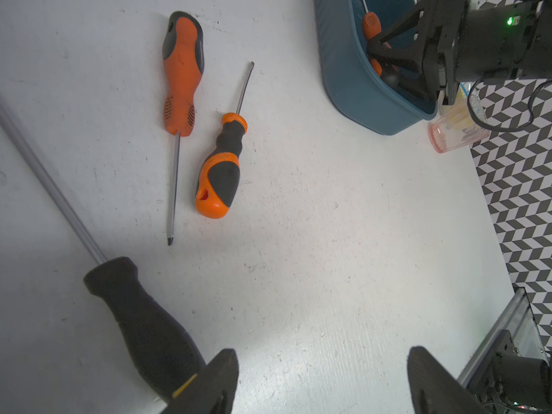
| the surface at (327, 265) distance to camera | 22 centimeters |
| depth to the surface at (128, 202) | 16 centimeters |
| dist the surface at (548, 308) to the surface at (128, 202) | 82 centimeters |
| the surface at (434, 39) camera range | 22 centimeters |
